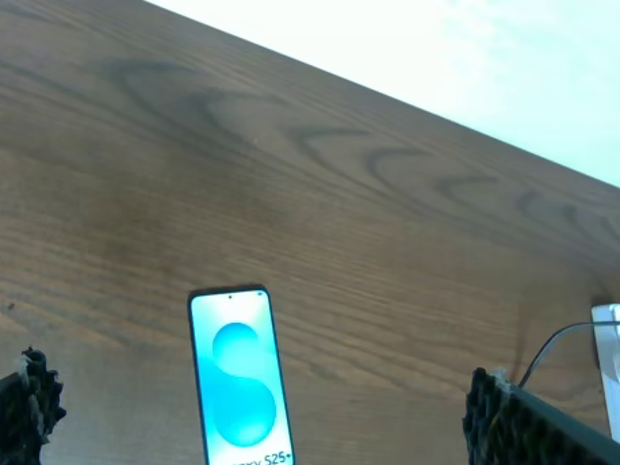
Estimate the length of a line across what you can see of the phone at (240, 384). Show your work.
True size ≈ 7.5 cm
Edge pixels: (198, 390), (282, 380)
Size in the image = √((282 - 198)² + (390 - 380)²) = 85 px
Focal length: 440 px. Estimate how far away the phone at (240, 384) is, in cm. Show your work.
Distance from the camera = focal length · true size / size in the image = 440 · 7.5 / 85 = 38.8 cm
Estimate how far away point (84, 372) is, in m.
0.339
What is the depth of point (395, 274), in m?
0.477
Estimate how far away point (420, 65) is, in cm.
50.1
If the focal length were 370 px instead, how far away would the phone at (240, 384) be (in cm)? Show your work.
Distance from the camera = focal length · true size / size in the image = 370 · 7.5 / 85 = 32.6 cm
